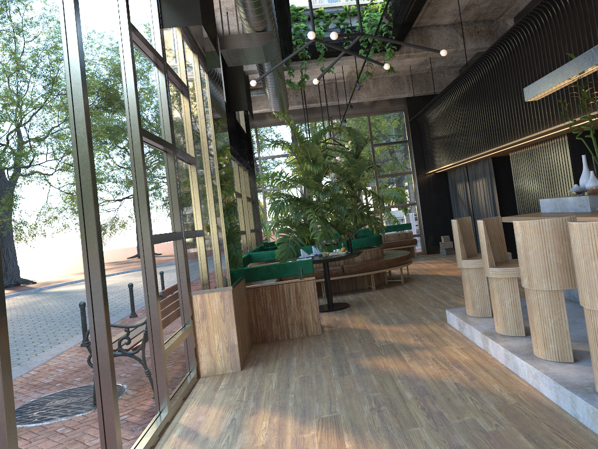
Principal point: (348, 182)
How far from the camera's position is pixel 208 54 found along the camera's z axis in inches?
203

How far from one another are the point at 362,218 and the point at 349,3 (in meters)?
4.06

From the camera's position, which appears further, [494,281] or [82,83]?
[494,281]

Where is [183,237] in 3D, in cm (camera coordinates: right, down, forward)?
(-153, 50, 480)

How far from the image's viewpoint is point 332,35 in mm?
3840

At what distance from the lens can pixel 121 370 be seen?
3.10 meters

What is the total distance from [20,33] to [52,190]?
2.44 ft

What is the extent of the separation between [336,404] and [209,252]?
6.31 ft

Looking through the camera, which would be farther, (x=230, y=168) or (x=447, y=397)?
(x=230, y=168)

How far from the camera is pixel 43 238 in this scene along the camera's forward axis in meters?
2.37

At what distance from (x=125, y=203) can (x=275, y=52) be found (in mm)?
3454

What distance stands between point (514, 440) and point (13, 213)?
2.69 meters

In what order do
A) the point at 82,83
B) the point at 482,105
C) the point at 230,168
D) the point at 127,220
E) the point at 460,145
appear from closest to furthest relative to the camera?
1. the point at 82,83
2. the point at 127,220
3. the point at 230,168
4. the point at 482,105
5. the point at 460,145

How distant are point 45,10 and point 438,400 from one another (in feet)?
10.8

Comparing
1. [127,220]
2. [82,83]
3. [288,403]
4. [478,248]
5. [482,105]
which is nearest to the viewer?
[82,83]

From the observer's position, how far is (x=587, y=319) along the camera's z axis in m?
2.92

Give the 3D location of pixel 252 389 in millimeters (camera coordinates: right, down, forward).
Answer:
(-775, 1675, 4207)

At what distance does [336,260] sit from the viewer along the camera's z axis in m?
6.94

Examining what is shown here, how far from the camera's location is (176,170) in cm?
484

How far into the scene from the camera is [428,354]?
14.9ft

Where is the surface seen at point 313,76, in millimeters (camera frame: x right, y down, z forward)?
(-796, -2403, 11690)

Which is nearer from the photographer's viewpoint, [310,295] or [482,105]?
[310,295]

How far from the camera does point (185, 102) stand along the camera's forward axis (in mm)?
4898
